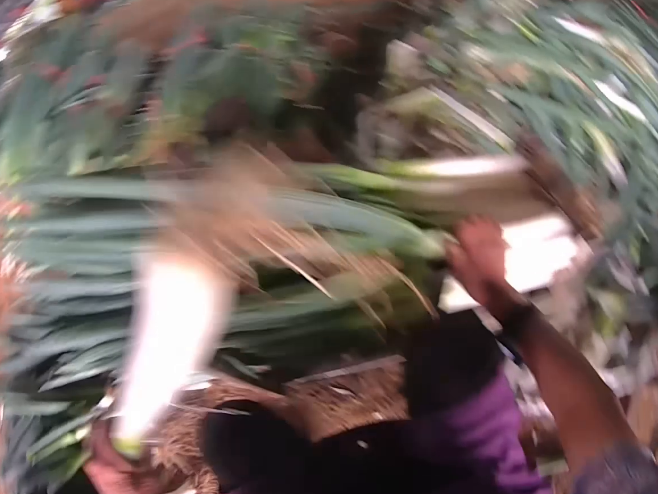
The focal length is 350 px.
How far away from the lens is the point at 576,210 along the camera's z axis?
462 mm

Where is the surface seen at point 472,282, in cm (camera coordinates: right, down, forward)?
(19.3, 4.7, 44.3)

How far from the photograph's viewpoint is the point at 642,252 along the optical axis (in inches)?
27.40

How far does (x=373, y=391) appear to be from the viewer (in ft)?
2.45

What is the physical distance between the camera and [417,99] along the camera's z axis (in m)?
0.92

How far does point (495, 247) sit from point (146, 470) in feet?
1.70

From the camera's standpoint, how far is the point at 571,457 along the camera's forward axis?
0.715ft

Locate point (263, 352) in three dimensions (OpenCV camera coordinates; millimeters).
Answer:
(-99, 156, 502)

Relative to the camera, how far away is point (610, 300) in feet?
2.22

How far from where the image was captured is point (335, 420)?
711mm

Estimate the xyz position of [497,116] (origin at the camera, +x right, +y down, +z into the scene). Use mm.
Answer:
(452, -360, 826)

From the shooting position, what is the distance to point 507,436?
1.075ft

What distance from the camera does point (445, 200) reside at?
56.4 centimetres
